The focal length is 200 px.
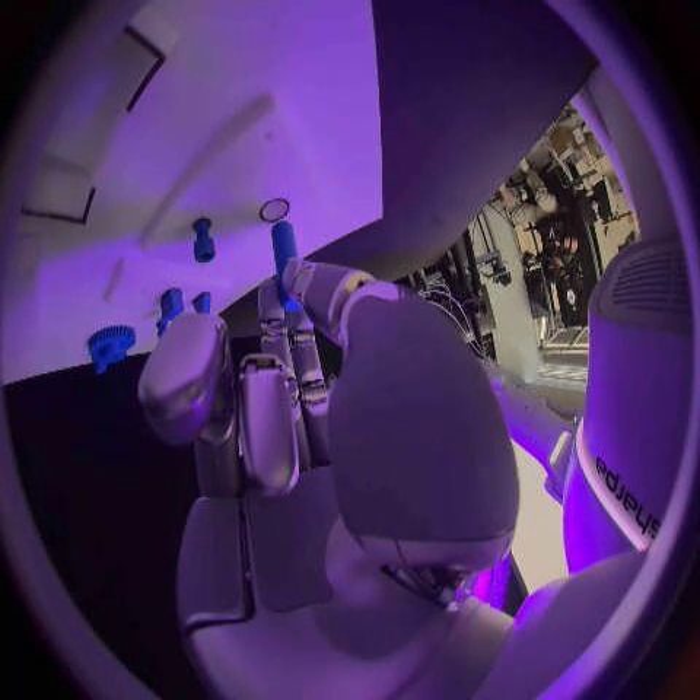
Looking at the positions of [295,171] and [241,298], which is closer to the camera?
[295,171]

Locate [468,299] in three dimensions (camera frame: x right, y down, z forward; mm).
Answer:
(366, -115, 509)

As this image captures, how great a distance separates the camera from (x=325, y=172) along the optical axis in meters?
0.115

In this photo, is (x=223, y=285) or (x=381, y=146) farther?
(x=223, y=285)

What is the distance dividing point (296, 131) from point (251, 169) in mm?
30

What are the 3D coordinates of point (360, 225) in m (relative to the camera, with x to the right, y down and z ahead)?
(0.018, -0.112, 0.208)

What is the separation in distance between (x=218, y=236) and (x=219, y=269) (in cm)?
4.8

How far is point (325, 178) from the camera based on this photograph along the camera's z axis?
0.120 metres

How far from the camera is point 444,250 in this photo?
0.452 meters

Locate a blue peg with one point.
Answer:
(283, 241)

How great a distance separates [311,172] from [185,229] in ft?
0.284

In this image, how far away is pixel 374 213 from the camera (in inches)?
7.65

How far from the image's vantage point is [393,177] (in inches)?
5.86

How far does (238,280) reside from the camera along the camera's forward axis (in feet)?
0.649

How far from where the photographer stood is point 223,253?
5.42 inches

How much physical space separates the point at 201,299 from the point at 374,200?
0.193 metres

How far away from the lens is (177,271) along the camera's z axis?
0.123m

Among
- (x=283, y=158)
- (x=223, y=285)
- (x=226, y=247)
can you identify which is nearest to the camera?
(x=283, y=158)
